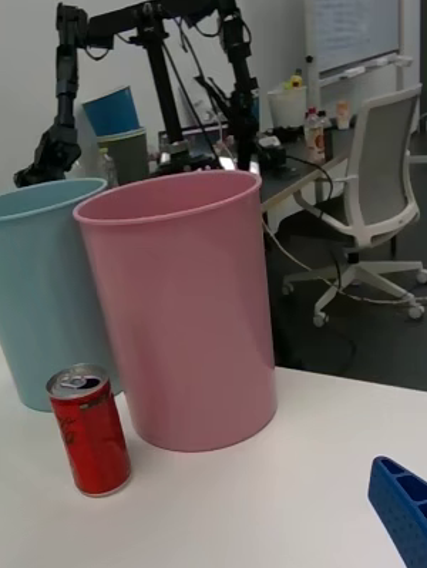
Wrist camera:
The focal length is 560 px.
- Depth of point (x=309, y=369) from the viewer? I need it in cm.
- 223.5 centimetres.
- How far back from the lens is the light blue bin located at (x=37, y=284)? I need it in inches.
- Roughly 21.1 inches.
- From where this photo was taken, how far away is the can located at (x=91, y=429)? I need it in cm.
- 43.5 centimetres.
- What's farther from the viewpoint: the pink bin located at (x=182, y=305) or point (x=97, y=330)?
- Point (x=97, y=330), I'd say.
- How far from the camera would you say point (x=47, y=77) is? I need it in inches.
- 79.1 inches.
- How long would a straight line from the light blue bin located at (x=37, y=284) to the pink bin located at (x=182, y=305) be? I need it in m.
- Around 0.174 metres, point to point.
